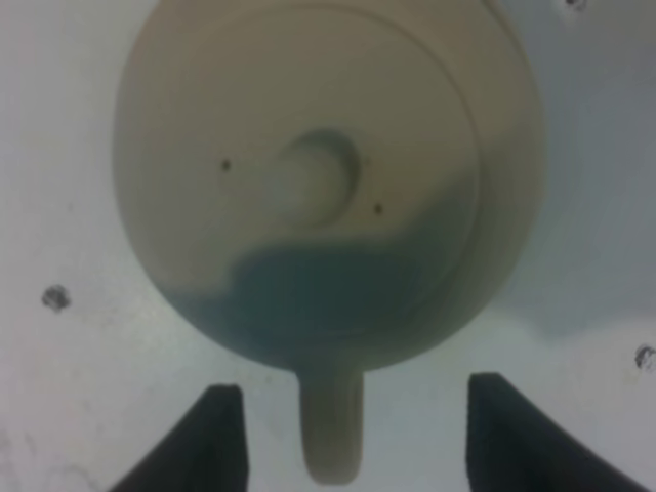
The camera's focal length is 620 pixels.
The camera sees the spot at (483, 251) at a depth of 16.2 cm.
The distance between the lens and the spot at (181, 18) is 15.6 cm.
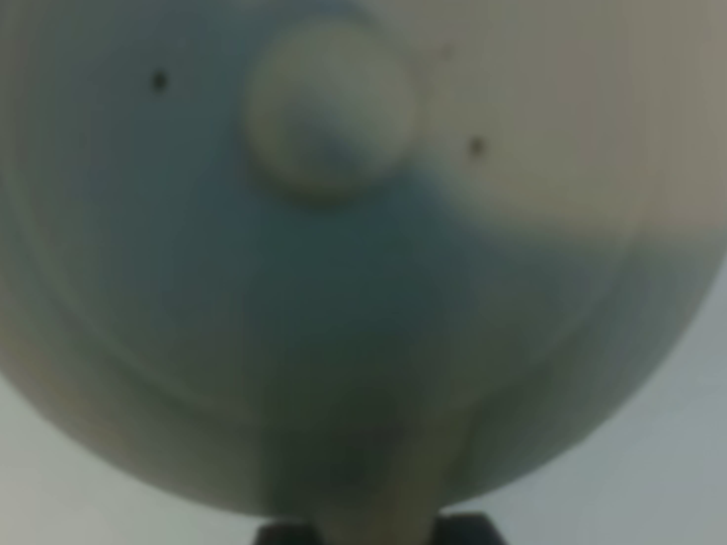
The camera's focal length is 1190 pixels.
The camera sees the spot at (60, 453) at a depth of 30.9 cm.
The distance between the lens and the spot at (317, 30) is 18.6 cm.
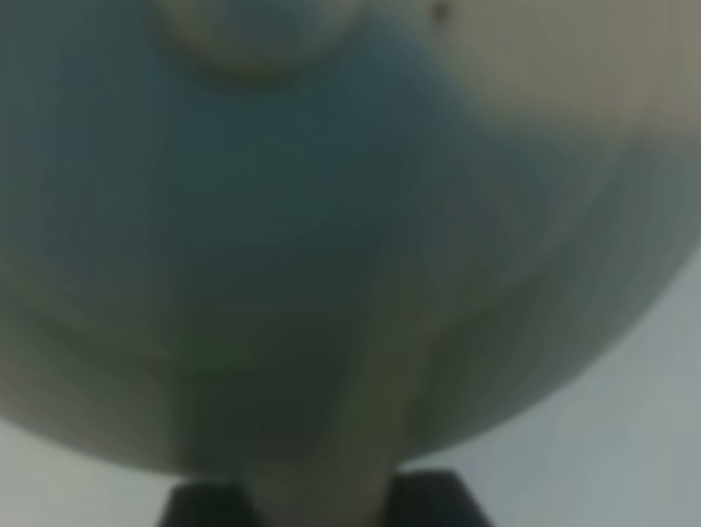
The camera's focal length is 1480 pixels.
The camera sees the spot at (153, 523) at a depth of 38.8 cm.
The distance between the lens and the spot at (23, 33) is 17.4 cm.
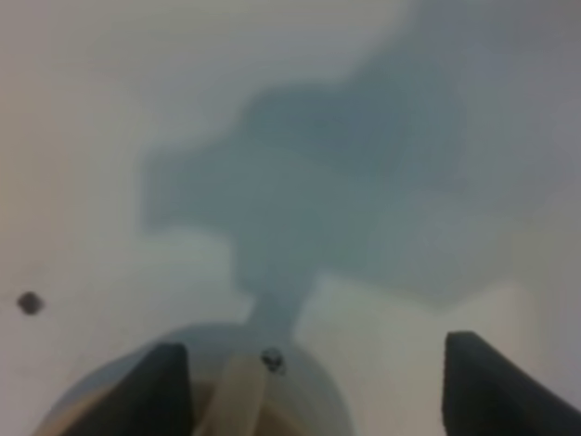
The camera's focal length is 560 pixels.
The camera sees the spot at (423, 211) at a depth of 17.6 cm.
The distance between the lens and the spot at (144, 111) is 17.4 cm.
